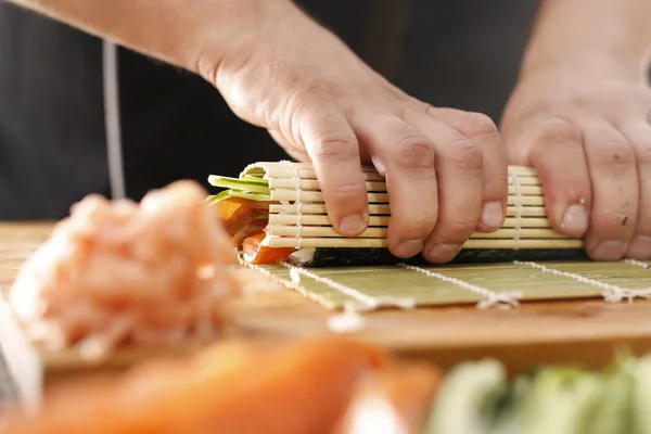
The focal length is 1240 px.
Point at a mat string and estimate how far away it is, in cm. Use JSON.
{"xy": [349, 307], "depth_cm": 42.3}
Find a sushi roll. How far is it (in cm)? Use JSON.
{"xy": [311, 237], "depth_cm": 50.0}
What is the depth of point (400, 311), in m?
0.424
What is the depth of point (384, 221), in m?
0.511
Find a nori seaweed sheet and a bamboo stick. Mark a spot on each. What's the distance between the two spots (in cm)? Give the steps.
Nori seaweed sheet: at (461, 258), depth: about 53.0 cm
Bamboo stick: at (467, 245), depth: about 52.3 cm
Offset in the image plane: about 0.6 cm
Depth offset = 53.0 - 52.3 = 0.7 cm
Total distance = sqrt(offset in the image plane^2 + depth offset^2) = sqrt(0.6^2 + 0.7^2) = 0.9 cm
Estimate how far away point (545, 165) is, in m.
0.545
